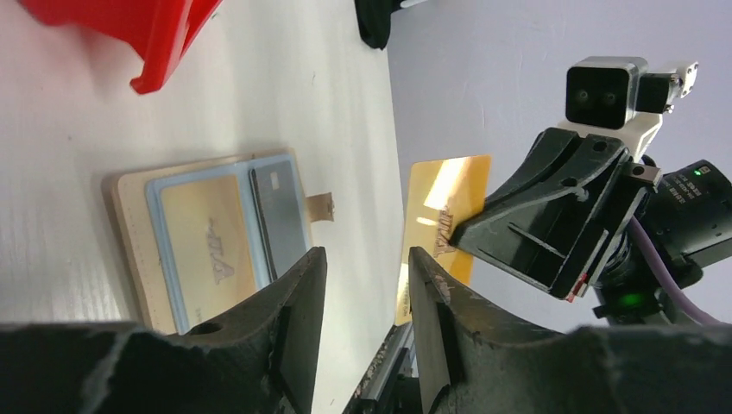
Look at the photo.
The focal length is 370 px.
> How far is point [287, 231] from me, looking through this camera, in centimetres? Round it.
around 25 cm
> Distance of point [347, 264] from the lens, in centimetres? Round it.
around 38 cm
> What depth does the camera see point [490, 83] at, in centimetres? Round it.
around 71 cm
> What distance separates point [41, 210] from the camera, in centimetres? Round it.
around 12 cm
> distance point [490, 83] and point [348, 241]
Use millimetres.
around 486 mm
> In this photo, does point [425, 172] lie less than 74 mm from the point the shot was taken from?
no
